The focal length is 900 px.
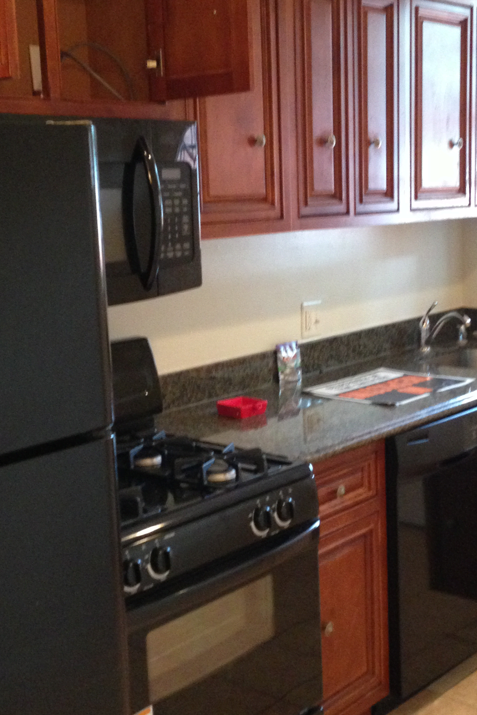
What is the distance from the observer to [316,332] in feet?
10.6

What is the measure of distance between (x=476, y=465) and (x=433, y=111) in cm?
124

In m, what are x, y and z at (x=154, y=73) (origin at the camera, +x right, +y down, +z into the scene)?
(-0.20, -0.69, 2.18)

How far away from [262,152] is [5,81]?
0.80m

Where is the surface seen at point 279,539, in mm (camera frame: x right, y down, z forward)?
(92, 407, 2027)

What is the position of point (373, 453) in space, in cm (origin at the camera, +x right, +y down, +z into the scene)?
(36, 26, 247)

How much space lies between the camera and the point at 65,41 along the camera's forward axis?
2.26m

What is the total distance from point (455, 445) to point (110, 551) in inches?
65.5

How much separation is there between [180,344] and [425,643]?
3.73ft

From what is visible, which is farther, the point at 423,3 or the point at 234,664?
the point at 423,3

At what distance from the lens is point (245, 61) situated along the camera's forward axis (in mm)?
2005

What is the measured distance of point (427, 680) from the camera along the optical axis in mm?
2699

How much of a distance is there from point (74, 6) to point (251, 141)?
578 millimetres

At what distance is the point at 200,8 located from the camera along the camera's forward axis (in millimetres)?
2079

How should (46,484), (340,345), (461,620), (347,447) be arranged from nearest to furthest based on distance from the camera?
(46,484), (347,447), (461,620), (340,345)

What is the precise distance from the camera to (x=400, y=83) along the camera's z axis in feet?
9.83

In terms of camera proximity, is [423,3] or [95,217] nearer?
[95,217]

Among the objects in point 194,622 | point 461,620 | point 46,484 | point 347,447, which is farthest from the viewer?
point 461,620

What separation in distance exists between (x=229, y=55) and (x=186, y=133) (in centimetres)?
22

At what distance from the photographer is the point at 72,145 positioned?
1.16m

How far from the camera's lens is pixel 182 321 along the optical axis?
8.96 feet

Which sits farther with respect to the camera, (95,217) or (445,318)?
(445,318)

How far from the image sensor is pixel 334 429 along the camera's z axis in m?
2.43
